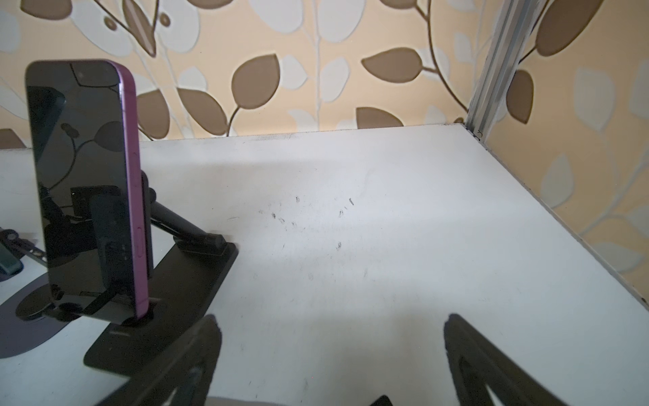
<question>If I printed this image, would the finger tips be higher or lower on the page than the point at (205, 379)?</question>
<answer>higher</answer>
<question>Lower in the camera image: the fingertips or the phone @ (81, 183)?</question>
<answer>the fingertips</answer>
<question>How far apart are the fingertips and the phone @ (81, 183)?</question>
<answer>6.5in</answer>
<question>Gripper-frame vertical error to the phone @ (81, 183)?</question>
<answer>up: 1.3in</answer>
